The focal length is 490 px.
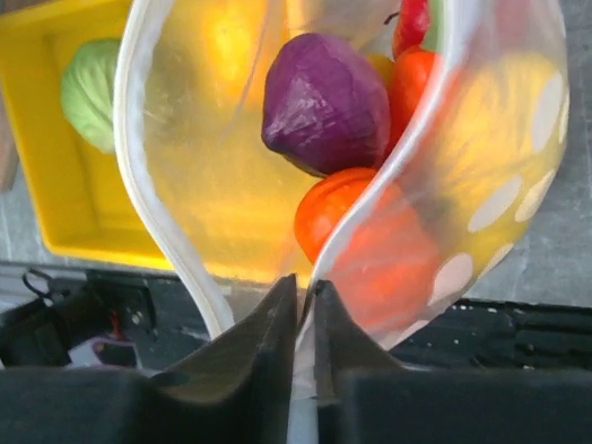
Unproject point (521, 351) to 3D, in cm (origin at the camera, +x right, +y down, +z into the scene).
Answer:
(17.0, 9.8, 36.0)

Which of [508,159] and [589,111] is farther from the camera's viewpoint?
[589,111]

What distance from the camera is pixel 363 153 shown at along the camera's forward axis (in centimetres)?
23.8

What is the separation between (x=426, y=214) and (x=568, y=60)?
0.189 m

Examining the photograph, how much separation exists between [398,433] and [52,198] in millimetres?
601

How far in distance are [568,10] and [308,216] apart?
211 millimetres

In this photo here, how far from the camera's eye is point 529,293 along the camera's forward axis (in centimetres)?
35.2

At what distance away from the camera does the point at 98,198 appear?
58.6cm

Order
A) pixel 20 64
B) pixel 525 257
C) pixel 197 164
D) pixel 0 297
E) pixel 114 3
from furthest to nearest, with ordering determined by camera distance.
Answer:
pixel 0 297 → pixel 20 64 → pixel 114 3 → pixel 525 257 → pixel 197 164

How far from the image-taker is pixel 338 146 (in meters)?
0.233

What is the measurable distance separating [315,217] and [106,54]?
11.10 inches

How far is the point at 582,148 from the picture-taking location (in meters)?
0.305

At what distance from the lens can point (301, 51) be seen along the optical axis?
232 mm

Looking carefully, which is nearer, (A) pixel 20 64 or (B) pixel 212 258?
(B) pixel 212 258

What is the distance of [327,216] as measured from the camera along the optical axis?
22.8 centimetres

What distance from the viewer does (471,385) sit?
0.032 metres

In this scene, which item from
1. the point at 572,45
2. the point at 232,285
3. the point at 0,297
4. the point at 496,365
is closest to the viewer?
the point at 232,285

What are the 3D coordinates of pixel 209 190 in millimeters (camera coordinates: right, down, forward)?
(-39, -14, 225)

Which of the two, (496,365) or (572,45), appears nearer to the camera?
(572,45)

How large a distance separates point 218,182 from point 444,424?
0.210 meters

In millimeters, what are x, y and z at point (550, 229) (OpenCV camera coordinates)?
(178, 5, 331)

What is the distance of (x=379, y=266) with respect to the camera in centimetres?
17.7
